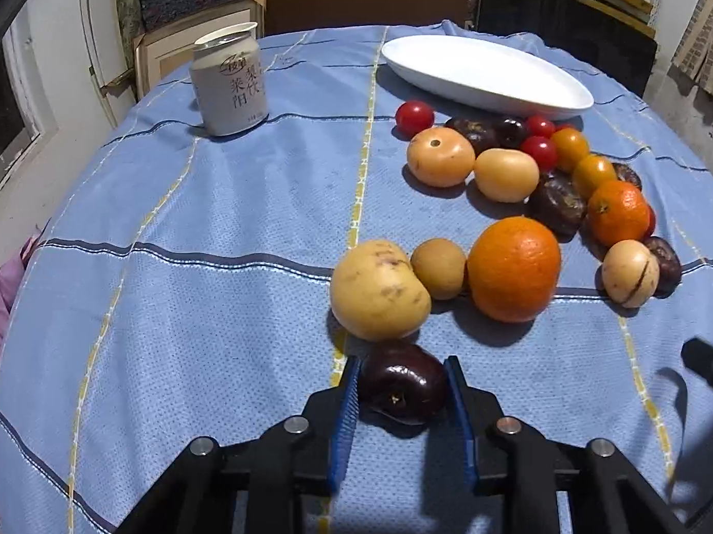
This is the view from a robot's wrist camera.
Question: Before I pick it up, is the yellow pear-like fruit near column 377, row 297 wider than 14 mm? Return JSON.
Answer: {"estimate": true}

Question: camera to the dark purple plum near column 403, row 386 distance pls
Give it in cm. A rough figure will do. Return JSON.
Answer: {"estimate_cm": 10}

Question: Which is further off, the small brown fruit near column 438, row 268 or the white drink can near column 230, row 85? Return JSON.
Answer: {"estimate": "white drink can"}

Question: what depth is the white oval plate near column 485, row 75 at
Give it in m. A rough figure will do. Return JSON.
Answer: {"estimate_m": 0.33}

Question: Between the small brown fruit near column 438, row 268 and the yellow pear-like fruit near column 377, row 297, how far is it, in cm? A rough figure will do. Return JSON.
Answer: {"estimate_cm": 4}

